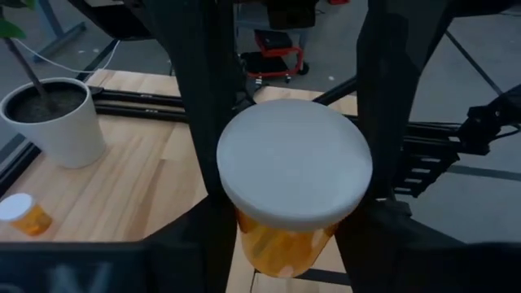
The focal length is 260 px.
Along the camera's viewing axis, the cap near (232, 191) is 71 mm out.
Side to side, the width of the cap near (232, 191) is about 44 mm.
